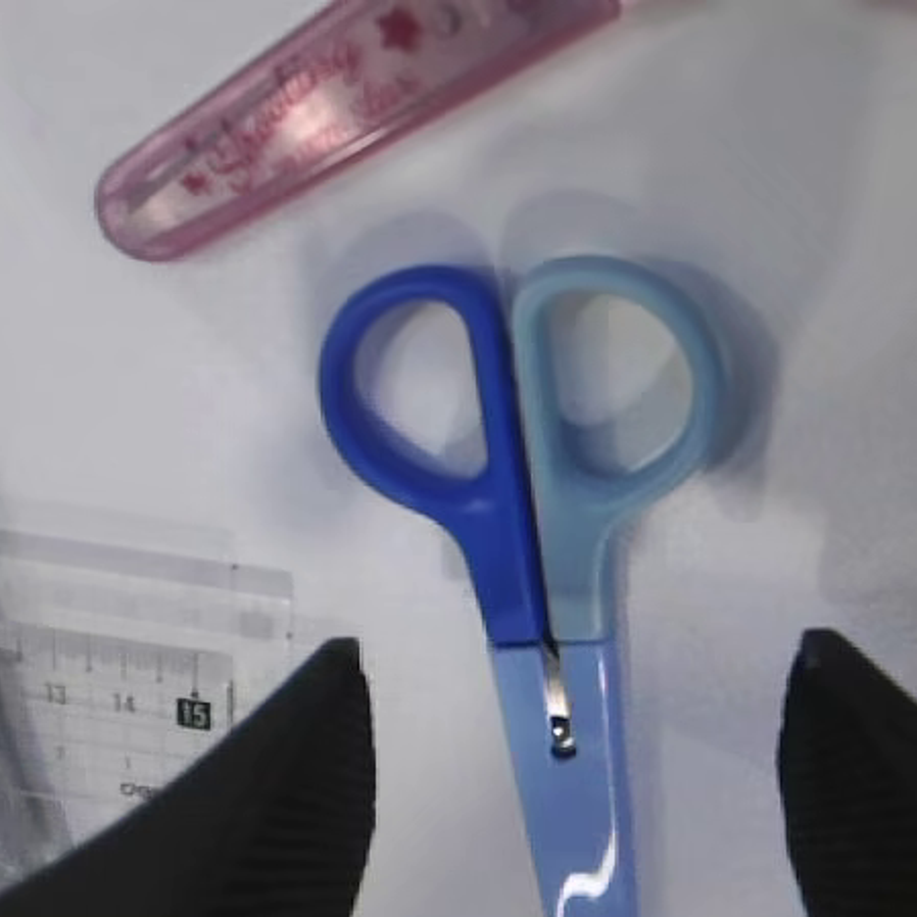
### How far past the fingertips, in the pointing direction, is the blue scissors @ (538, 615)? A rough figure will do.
2 centimetres

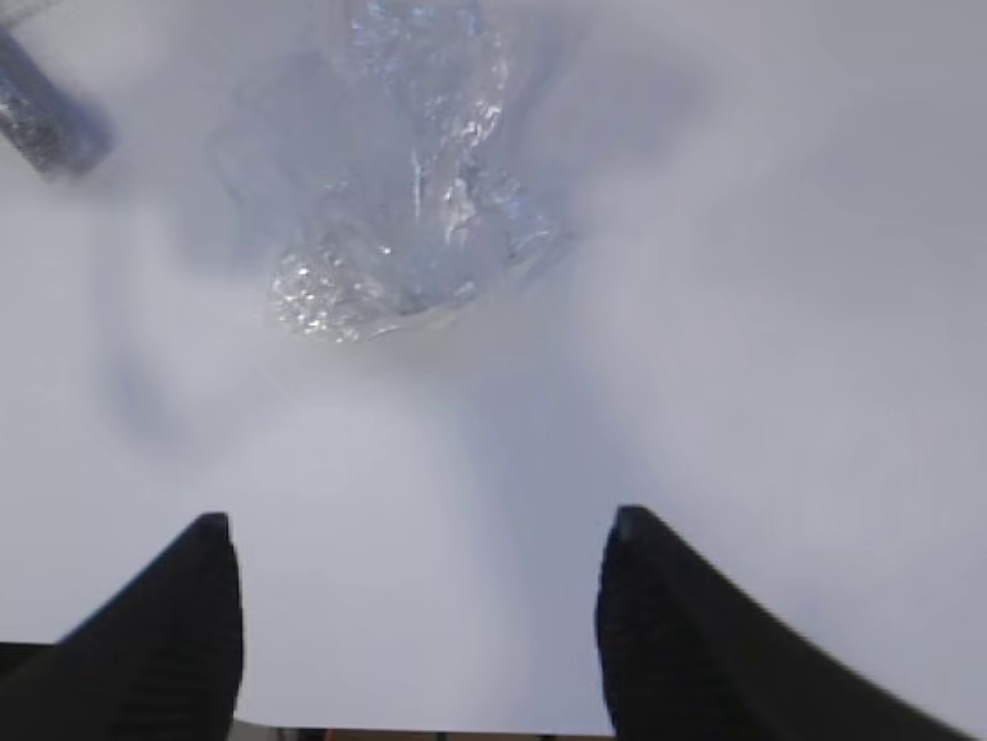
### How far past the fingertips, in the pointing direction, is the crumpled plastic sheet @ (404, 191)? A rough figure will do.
11 centimetres

